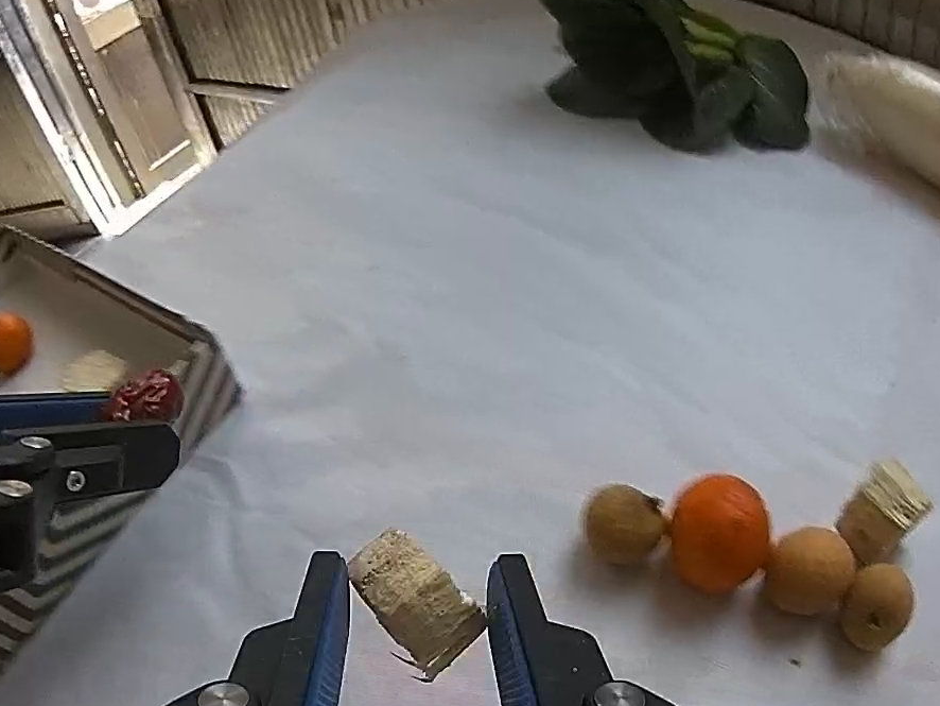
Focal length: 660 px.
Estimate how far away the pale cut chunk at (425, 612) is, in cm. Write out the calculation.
Physical size ≈ 2.7 cm
Edges: (363, 548), (463, 651)
Size in the image = sqrt((463 - 363)^2 + (651 - 548)^2) = 144 px
Distance = focal length * physical size / size in the image = 660 * 2.7 / 144 = 12.4 cm
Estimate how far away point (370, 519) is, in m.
0.22
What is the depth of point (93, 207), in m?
1.83
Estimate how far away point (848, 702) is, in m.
0.15
